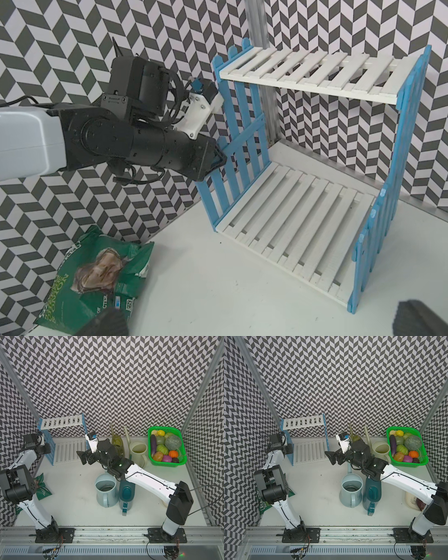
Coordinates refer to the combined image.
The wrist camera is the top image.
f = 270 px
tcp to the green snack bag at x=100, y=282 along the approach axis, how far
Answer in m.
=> 0.247
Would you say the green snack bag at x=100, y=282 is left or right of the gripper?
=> left
